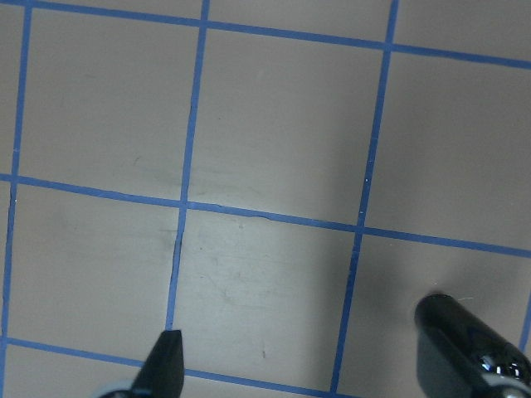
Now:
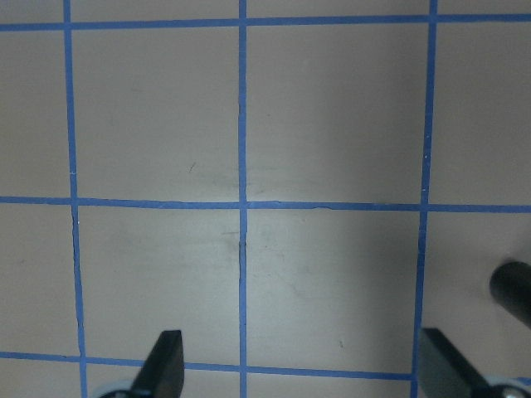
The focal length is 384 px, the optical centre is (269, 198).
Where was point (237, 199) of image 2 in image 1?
[178, 198]
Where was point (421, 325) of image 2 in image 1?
[345, 345]
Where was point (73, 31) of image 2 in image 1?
[34, 9]
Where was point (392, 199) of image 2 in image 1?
[329, 217]
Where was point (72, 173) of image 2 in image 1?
[16, 150]
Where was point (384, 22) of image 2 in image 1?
[341, 43]
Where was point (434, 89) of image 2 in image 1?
[382, 115]
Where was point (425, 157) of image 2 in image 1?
[366, 180]
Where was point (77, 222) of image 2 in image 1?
[15, 200]
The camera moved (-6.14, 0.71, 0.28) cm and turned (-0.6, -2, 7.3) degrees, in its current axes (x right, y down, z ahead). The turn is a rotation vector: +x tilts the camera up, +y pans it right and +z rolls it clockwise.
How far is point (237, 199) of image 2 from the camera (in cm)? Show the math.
Same point in image 1: (178, 198)
Lens distortion: small
With the camera's turn undone = (178, 198) rotated by (0.6, 2, -7.3) degrees = (192, 205)
Parallax in x = 192 - 237 = -45 px
Pixels from centre = 192 - 269 = -77 px
Depth = (focal length * move right - pixels from centre * move ahead) / parallax = (384 * (-6.14) - (-77) * 0.28) / (-45) = (-2357.76 - (-21.56)) / (-45) = -2336.2 / (-45) = 51.9 cm
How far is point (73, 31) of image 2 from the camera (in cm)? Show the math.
Same point in image 1: (34, 9)
Lens distortion: small
With the camera's turn undone = (34, 9) rotated by (0.6, 2, -7.3) degrees = (29, 38)
Parallax in x = 29 - 73 = -44 px
Pixels from centre = 29 - 269 = -240 px
Depth = (focal length * move right - pixels from centre * move ahead) / parallax = (384 * (-6.14) - (-240) * 0.28) / (-44) = (-2357.76 - (-67.2)) / (-44) = -2290.56 / (-44) = 52.1 cm
